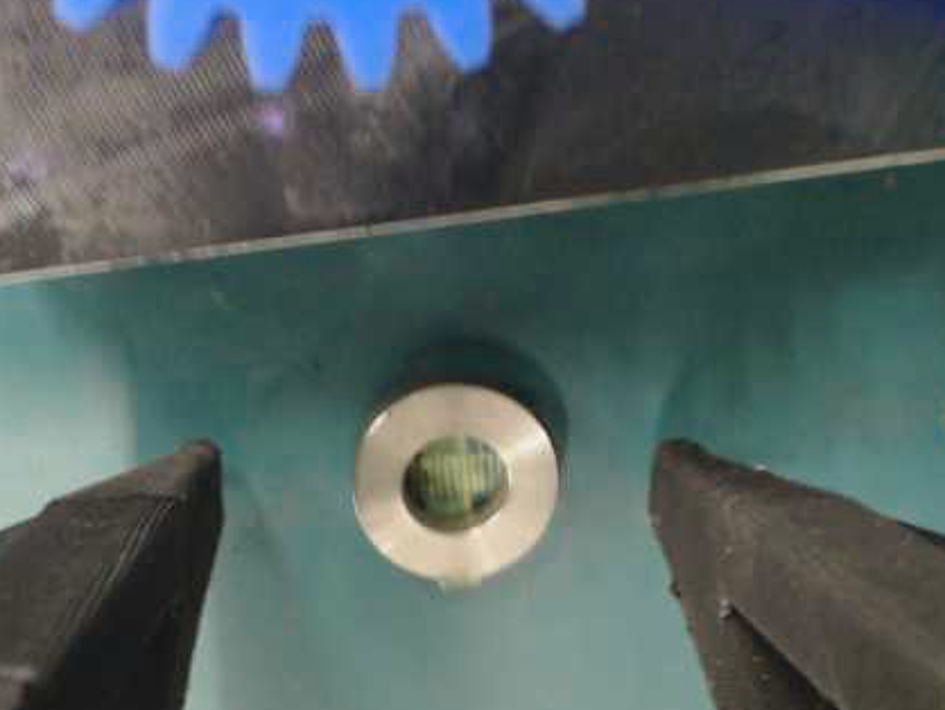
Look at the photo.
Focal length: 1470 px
is the small silver metal washer over 0.01 metres wide
Write 1 for yes and 0 for no.
Answer:
1
